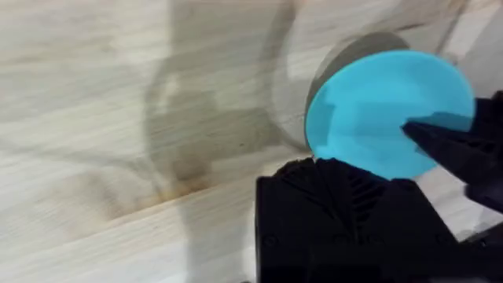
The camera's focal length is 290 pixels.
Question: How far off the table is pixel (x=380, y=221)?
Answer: 11.9 centimeters

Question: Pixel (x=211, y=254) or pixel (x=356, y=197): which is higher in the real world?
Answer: Pixel (x=356, y=197)

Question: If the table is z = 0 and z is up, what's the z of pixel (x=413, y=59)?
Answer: 2.7 centimeters

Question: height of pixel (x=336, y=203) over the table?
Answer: 10.3 centimeters

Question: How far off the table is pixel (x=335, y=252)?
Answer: 12.9 centimeters

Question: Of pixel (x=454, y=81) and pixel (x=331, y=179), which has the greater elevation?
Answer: Pixel (x=331, y=179)

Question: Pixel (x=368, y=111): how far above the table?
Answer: 1.6 centimeters

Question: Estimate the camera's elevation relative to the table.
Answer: 17.2 centimeters

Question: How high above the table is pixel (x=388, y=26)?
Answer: 0.0 centimeters

